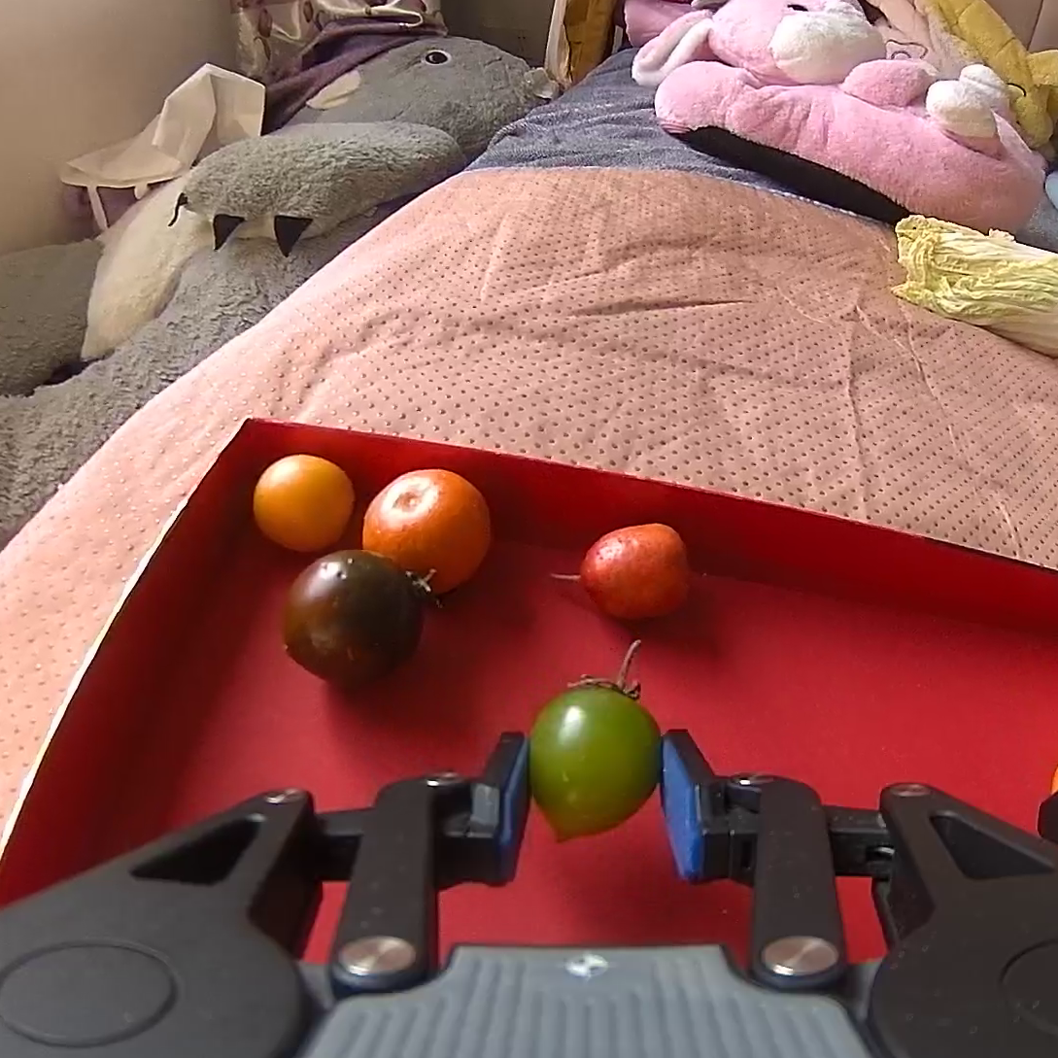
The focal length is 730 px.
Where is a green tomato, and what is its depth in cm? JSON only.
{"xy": [592, 739], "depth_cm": 13.6}
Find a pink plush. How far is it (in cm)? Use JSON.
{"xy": [786, 73], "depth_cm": 52.2}
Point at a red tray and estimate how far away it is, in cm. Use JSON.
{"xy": [846, 656], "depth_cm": 23.5}
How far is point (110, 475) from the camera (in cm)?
25.4
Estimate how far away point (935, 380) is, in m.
0.378
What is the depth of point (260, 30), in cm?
100.3
